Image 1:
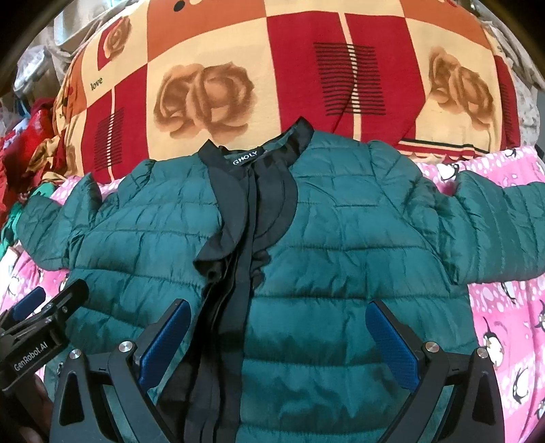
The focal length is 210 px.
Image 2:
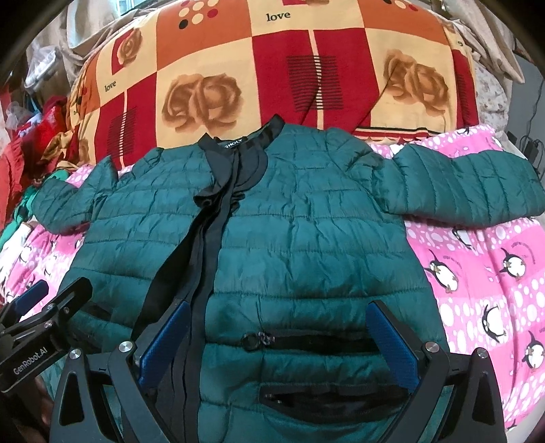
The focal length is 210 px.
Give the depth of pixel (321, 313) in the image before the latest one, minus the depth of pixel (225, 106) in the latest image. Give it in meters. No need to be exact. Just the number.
-0.23
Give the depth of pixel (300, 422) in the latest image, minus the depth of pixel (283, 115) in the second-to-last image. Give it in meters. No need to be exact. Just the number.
-0.18
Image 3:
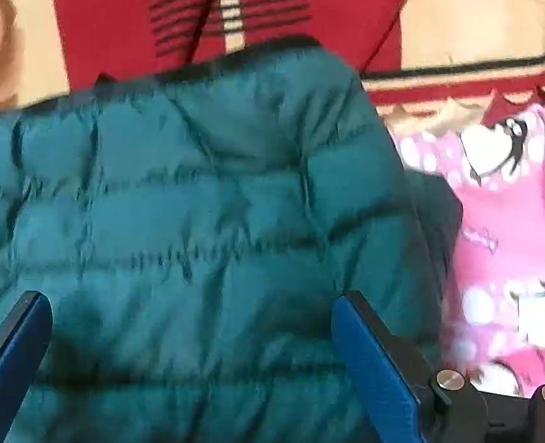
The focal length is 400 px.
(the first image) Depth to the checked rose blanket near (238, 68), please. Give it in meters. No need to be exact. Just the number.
0.26
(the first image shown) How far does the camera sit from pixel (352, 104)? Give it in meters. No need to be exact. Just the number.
0.26
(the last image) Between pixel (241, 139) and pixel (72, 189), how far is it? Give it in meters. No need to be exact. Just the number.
0.07
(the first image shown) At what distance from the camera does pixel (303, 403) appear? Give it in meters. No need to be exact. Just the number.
0.10
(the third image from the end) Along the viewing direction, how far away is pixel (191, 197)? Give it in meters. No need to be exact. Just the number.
0.23
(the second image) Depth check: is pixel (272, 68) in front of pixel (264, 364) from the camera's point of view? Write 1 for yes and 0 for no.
0
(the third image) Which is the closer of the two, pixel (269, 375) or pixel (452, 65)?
pixel (269, 375)
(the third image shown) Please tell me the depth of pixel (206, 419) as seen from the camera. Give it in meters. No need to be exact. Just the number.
0.11
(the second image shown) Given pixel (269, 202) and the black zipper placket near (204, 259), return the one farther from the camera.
pixel (269, 202)
